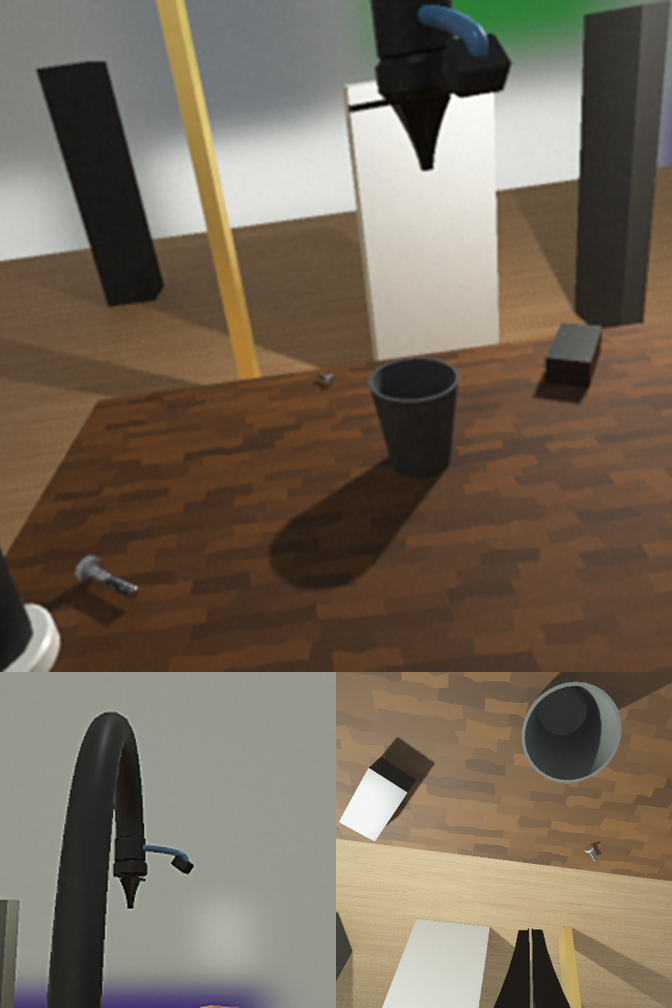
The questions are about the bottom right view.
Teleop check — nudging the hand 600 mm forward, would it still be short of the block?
No.
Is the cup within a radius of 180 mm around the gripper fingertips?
No.
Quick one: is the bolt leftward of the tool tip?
No.
